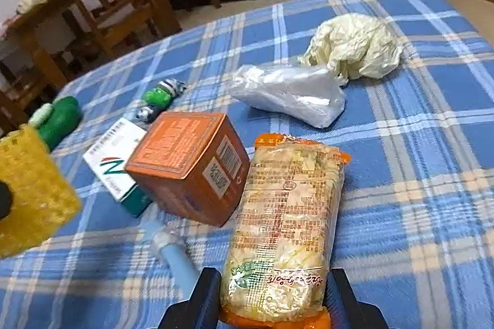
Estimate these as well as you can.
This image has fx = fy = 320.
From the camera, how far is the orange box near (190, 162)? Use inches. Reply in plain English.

The estimated depth of the orange box near (190, 162) from the camera is 5.7 inches.

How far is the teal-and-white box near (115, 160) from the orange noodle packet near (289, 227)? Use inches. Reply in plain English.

The distance of the teal-and-white box near (115, 160) from the orange noodle packet near (289, 227) is about 5.9 inches.

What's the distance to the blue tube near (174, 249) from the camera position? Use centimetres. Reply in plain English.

Seen from the camera, the blue tube near (174, 249) lies at a depth of 15.3 centimetres.

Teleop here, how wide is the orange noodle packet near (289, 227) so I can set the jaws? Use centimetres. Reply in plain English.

Width-wise, the orange noodle packet near (289, 227) comes in at 4.1 centimetres.

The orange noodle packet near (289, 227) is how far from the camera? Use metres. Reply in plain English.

Relative to the camera, the orange noodle packet near (289, 227) sits at a depth of 0.124 metres.

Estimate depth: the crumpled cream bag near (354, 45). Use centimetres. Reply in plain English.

The distance between the lens and the crumpled cream bag near (354, 45) is 19.1 centimetres.

